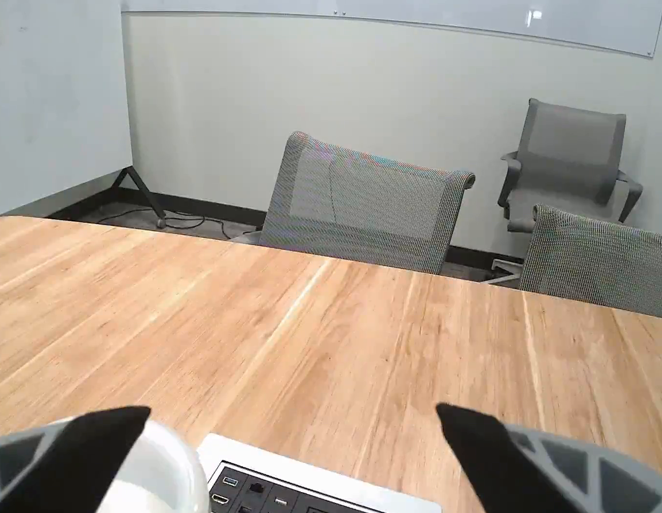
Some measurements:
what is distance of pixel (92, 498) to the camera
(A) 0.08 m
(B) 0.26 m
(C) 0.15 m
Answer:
A
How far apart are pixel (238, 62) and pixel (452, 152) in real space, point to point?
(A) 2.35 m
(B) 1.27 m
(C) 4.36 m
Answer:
B
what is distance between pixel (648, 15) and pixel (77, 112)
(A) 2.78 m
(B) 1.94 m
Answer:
A
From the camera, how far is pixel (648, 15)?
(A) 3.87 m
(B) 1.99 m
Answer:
B
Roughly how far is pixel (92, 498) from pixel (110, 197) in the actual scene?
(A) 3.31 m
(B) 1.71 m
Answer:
A
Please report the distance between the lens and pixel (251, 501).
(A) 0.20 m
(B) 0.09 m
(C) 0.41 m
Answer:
C
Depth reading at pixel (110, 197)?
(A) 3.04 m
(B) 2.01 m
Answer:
A
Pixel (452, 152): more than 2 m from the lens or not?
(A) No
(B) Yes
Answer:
B
